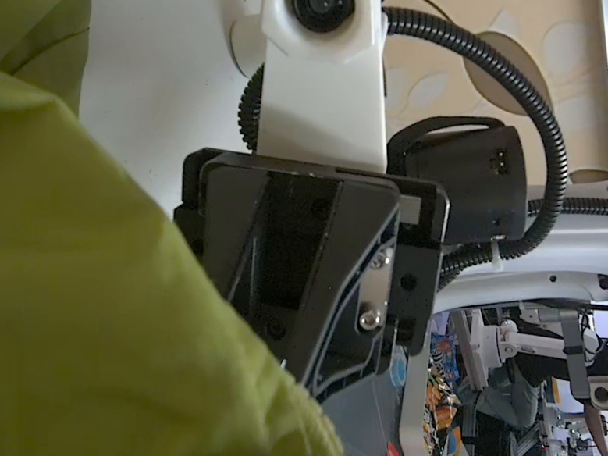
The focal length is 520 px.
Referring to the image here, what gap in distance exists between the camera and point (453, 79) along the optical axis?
2.384 feet

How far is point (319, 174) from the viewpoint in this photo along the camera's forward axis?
17.3 cm

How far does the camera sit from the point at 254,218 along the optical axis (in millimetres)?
163

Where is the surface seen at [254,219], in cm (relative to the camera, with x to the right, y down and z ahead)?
(-1.5, -0.3, 16.3)

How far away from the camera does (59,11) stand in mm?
325

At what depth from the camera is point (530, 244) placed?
0.273m

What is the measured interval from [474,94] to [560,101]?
0.117 metres

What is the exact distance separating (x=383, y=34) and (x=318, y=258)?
0.087 meters

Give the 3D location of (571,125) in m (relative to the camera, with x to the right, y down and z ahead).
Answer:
(0.379, -0.136, 0.700)

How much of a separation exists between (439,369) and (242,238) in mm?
915

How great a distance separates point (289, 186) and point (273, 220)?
0.012 metres

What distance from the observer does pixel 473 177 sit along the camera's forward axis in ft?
0.840

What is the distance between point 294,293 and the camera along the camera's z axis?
0.538ft

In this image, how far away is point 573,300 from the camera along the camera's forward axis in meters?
0.447

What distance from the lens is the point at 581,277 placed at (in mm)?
403

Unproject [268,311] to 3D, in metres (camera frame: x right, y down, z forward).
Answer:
(-0.010, 0.023, 0.159)

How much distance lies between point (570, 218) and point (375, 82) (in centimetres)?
22.6

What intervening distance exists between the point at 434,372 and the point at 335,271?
2.909 feet
